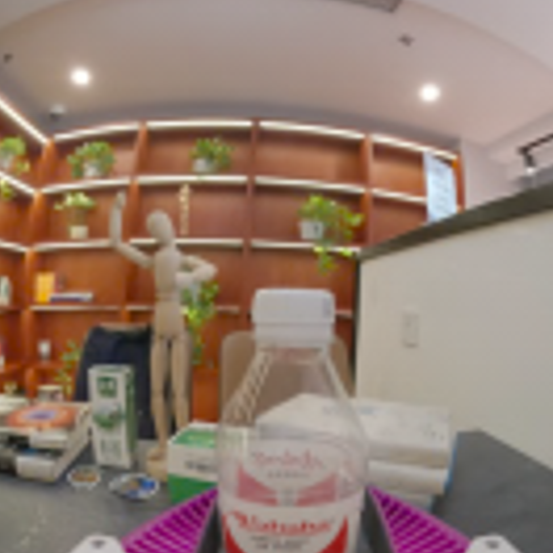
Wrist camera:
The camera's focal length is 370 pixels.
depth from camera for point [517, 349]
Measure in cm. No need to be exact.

51 cm.

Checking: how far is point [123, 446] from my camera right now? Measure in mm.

Close to 401 mm.

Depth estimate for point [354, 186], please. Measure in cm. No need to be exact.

Point [354, 186] sits about 242 cm away.

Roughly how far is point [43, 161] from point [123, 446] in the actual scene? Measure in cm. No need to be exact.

263 cm or so.

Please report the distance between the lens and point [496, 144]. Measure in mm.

It's roughly 2458 mm from the lens.

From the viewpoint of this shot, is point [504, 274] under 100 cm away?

yes

